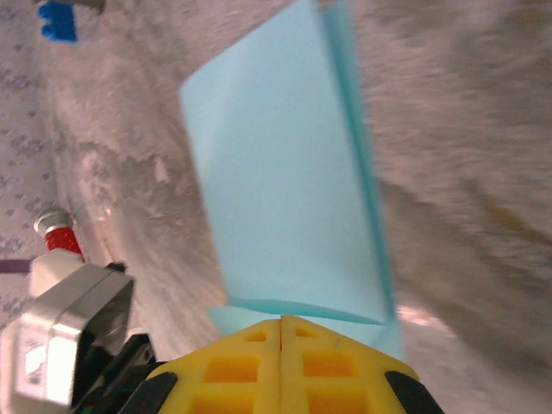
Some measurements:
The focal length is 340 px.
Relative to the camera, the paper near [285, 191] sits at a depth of 0.130 m.
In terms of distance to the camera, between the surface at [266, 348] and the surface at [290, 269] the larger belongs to the surface at [290, 269].
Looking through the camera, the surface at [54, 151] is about 0.563 m away.
